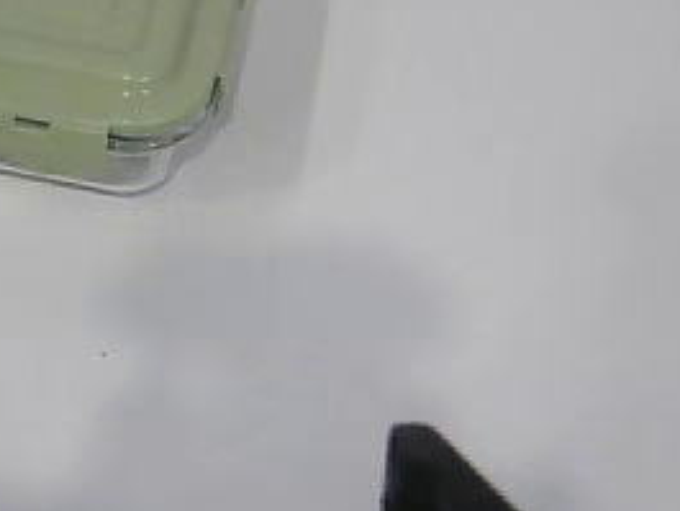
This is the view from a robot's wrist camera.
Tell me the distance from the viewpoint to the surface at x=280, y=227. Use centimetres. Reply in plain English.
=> The camera sees the surface at x=280, y=227 at a depth of 40.9 cm.
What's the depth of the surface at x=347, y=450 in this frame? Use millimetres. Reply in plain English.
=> The distance from the camera to the surface at x=347, y=450 is 369 mm.
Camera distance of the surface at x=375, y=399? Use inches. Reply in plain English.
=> The distance between the lens and the surface at x=375, y=399 is 15.0 in.
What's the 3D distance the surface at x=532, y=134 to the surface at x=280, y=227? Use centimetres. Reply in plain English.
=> The surface at x=532, y=134 and the surface at x=280, y=227 are 9.8 cm apart.
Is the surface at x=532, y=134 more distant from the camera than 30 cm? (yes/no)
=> Yes
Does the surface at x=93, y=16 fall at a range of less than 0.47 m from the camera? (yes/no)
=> Yes
